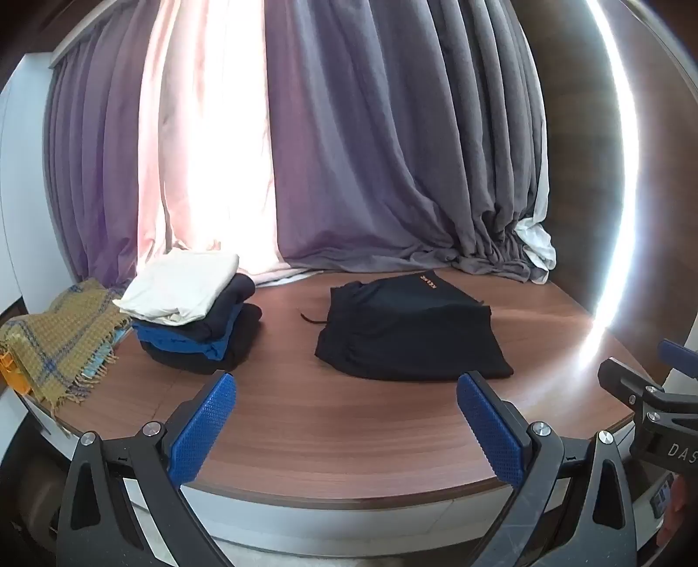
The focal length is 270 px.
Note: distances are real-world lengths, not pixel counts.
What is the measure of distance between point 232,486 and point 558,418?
45.2 cm

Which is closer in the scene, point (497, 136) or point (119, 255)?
point (497, 136)

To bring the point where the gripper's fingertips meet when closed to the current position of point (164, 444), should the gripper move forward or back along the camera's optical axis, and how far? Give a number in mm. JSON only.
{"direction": "back", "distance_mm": 74}

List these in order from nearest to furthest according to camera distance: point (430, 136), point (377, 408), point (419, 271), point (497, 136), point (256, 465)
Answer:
point (256, 465) < point (377, 408) < point (497, 136) < point (430, 136) < point (419, 271)

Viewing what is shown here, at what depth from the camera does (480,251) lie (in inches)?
27.14

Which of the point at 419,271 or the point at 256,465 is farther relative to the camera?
the point at 419,271

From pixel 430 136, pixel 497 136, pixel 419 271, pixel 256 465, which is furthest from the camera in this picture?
pixel 419 271

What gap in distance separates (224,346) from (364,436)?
0.854 ft

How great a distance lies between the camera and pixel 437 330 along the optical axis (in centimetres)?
48.3

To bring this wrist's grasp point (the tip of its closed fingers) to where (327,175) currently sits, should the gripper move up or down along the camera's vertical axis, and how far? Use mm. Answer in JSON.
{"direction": "up", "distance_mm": 328}

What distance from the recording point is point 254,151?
61.0 cm

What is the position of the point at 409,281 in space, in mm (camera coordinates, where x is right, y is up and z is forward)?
(170, 38, 685)

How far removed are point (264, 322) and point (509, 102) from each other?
0.790 metres

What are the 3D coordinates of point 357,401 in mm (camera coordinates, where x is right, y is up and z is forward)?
(18, -151, 365)

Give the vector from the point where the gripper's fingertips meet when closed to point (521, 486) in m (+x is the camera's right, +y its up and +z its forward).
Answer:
(0.045, -0.013, -0.088)

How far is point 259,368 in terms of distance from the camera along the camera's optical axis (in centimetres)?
44.1

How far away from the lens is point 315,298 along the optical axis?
655 mm

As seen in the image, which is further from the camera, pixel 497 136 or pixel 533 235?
pixel 533 235

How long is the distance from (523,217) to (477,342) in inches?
17.55

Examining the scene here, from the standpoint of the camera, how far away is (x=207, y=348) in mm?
384

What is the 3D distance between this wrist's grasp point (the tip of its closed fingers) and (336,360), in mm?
308

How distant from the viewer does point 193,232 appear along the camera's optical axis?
0.634 meters

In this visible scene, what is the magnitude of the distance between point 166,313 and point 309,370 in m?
0.254

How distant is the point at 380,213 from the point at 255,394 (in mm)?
567

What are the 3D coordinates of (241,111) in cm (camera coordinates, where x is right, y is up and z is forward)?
(-27.1, 48.9, 54.1)

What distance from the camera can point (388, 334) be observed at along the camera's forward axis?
485 millimetres

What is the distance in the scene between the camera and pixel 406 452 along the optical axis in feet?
0.920
